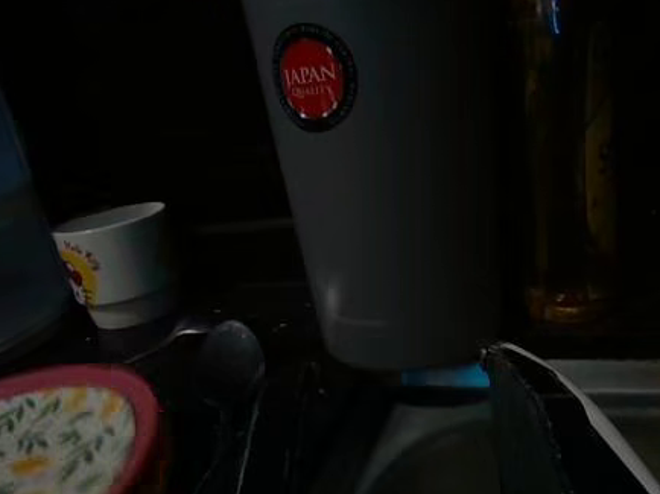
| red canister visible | False |
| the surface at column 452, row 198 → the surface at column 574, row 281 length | 4 inches |
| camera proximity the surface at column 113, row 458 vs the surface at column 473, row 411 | The surface at column 113, row 458 |
